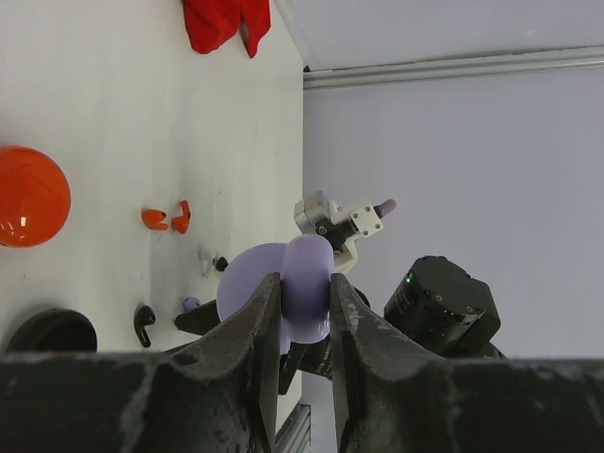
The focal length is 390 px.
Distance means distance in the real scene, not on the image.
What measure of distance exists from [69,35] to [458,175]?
73.9 cm

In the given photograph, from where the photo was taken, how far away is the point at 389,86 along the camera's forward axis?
85.1cm

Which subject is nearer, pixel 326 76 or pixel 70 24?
pixel 70 24

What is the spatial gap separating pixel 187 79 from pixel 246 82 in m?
0.16

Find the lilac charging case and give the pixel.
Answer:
[250,281]

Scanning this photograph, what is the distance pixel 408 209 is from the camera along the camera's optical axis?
32.68 inches

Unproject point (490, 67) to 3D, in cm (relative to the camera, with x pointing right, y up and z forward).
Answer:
(38.7, 32.6, 79.1)

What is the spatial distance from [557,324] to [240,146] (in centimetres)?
70.3

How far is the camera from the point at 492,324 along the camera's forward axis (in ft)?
0.86

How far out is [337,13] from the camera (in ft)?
2.19

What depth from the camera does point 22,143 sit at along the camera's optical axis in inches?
8.09

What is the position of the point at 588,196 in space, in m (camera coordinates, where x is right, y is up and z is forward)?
(0.566, 0.060, 0.751)

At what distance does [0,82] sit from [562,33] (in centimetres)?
86.6

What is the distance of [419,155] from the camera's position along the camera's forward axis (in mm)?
829

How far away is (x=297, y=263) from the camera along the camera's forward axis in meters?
0.14

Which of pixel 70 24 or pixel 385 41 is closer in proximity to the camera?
pixel 70 24

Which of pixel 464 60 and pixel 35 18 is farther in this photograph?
pixel 464 60

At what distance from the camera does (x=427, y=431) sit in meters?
0.04
